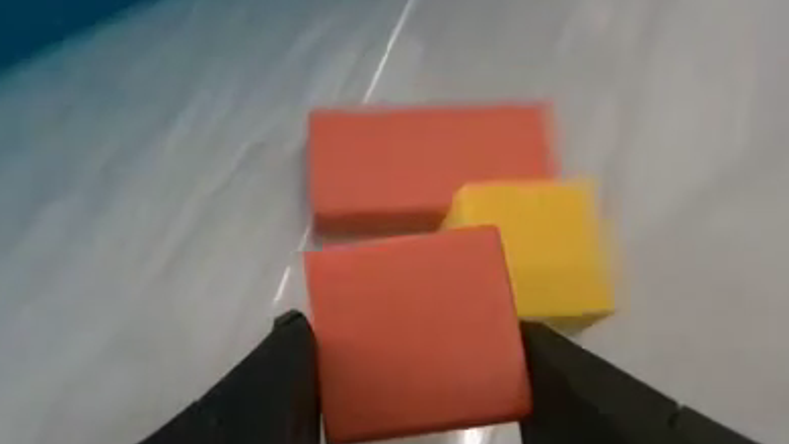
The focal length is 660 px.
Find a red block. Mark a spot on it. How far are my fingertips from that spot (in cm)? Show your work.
Where the fingertips would meet: pixel (422, 347), depth ≈ 11.0 cm
Red block: pixel (410, 294), depth ≈ 10.1 cm
Ahead = object depth - fingertip depth = 10.1 - 11.0 = -0.9 cm
Right of the fingertips ≈ -0.3 cm
Down from the fingertips ≈ -1.0 cm
Distance = sqrt(ahead^2 + right^2 + down^2) = sqrt((-0.9)^2 + (-0.3)^2 + (-1.0)^2) = 1.4 cm
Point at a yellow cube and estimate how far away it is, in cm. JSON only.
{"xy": [542, 213], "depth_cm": 14.2}
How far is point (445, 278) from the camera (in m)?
0.10
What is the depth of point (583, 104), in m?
0.19
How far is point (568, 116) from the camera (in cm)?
18.8
